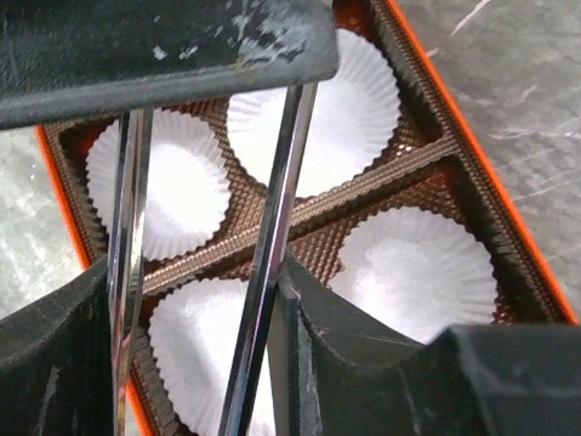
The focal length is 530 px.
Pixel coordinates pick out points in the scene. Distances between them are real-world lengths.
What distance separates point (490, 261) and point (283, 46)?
22.4 cm

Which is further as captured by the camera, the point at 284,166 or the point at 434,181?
the point at 434,181

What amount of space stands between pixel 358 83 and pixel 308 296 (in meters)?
0.217

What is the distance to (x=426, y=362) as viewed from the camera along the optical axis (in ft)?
0.137

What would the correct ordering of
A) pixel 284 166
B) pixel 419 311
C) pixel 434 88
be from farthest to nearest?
pixel 419 311 > pixel 434 88 > pixel 284 166

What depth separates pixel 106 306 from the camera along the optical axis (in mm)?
101

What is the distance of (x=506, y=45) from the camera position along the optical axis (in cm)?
31.0

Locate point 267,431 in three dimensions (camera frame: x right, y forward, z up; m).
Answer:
(-0.013, 0.280, -0.110)

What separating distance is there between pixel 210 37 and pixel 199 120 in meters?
0.214

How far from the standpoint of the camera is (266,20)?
0.084 meters

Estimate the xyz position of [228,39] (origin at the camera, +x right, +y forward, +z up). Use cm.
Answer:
(-1.0, 8.3, 2.9)

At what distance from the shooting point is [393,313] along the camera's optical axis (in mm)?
291

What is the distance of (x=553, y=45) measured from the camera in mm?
308

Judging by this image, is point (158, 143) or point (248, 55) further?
point (158, 143)

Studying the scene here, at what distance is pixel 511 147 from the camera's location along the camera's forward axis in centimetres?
30.4

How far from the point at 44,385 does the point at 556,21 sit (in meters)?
0.331

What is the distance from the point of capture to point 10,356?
66 mm

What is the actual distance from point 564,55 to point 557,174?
0.067m

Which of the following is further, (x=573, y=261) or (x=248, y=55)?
(x=573, y=261)

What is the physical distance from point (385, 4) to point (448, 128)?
0.070 meters

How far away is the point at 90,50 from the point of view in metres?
0.077

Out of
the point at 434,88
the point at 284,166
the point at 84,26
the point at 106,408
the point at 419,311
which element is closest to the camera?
the point at 84,26

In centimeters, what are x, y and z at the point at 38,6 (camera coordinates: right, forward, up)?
(-3.8, 7.4, 3.2)
